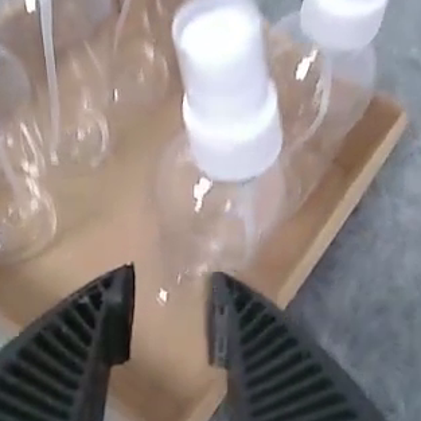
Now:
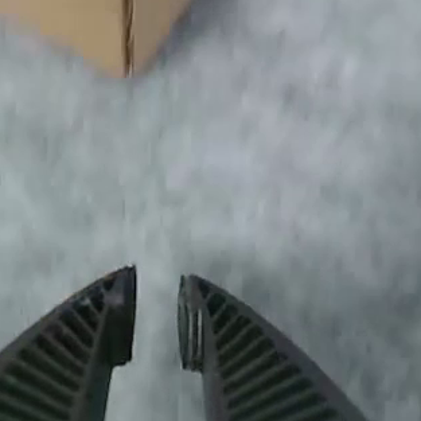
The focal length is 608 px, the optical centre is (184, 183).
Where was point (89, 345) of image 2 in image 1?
on the gripper
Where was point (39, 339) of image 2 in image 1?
on the gripper
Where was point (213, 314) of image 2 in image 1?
on the gripper
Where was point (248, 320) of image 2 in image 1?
on the gripper
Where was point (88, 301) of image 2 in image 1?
on the gripper
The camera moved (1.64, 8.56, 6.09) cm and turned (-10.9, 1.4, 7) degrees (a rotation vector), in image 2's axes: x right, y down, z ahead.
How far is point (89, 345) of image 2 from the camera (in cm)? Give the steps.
Match in image 1: it moves with the camera, so can't triangulate
Estimated depth ≈ 11.0 cm
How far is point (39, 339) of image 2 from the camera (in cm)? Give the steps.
Match in image 1: it moves with the camera, so can't triangulate
Estimated depth ≈ 10.6 cm
